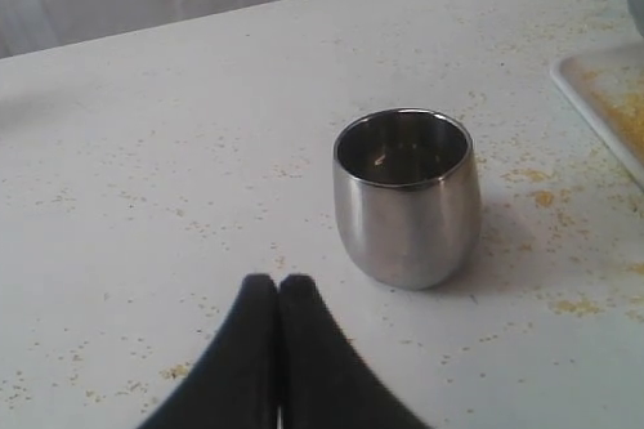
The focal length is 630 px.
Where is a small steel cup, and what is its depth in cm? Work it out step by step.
Position in the image: (397, 142)
Opposite edges: (407, 110), (407, 289)
Size in the image = 289 - 110 = 179 px
Actual size ≈ 9.1 cm
Distance from the camera = focal length · actual size / size in the image = 630 · 9.1 / 179 = 32.0 cm
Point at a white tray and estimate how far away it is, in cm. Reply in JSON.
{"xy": [609, 71], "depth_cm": 46.3}
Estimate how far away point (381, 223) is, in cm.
29.4
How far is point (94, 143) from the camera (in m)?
0.512
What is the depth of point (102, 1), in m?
0.764
